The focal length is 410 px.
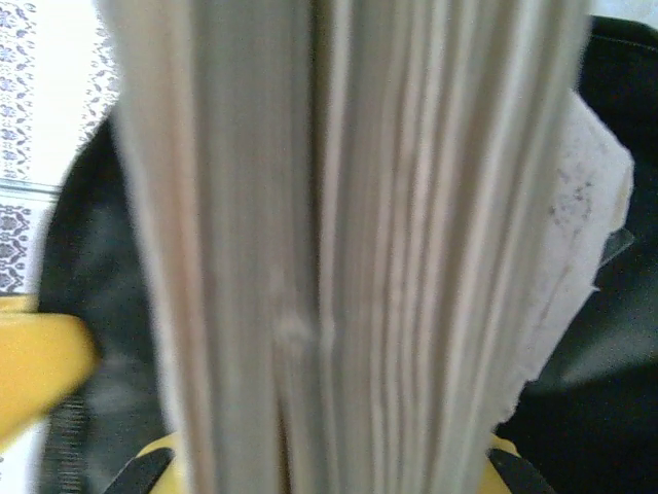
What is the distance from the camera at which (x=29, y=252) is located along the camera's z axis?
78.1 cm

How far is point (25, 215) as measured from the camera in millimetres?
802

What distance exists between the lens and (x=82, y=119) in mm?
689

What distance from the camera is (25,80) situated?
600 millimetres

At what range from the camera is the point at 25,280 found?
2.501 ft

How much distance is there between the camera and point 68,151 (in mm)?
752

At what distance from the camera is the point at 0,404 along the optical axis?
3.42 inches

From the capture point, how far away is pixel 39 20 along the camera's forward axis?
525 millimetres
